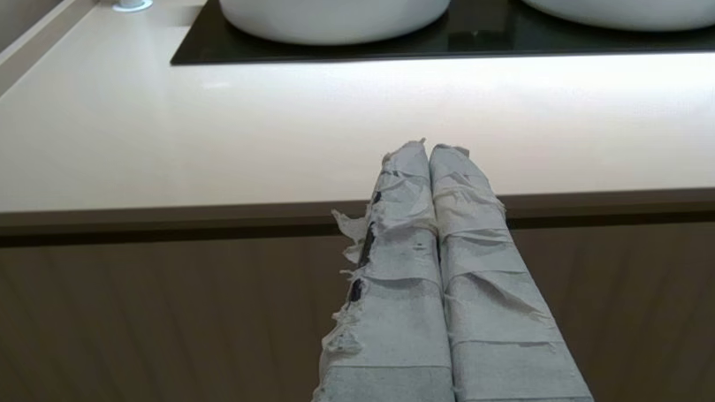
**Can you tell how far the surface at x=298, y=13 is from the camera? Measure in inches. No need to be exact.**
27 in

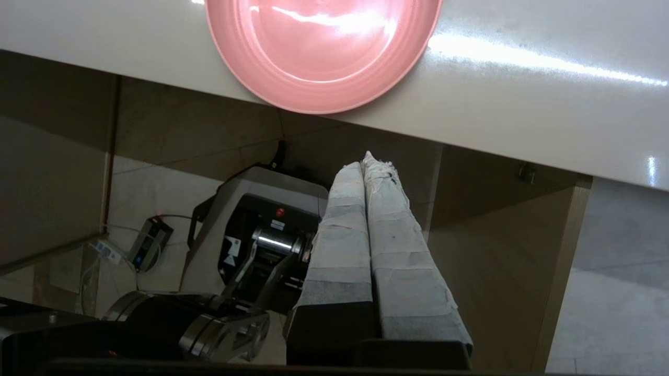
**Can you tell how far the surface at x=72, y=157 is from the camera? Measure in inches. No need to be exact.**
44 in

